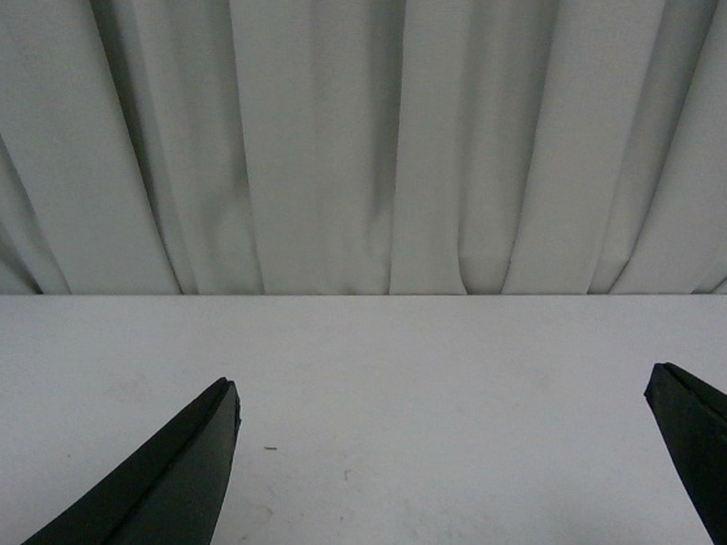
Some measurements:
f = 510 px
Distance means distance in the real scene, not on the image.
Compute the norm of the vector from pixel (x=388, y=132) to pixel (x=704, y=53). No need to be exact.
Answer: 27 cm
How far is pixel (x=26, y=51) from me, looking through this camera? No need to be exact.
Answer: 44 cm
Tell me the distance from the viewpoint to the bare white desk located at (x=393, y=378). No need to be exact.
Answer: 48 cm
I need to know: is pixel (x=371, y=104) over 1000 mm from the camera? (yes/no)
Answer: No
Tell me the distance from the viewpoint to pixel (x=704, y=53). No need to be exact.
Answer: 41 cm
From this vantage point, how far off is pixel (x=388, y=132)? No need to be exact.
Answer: 47 cm
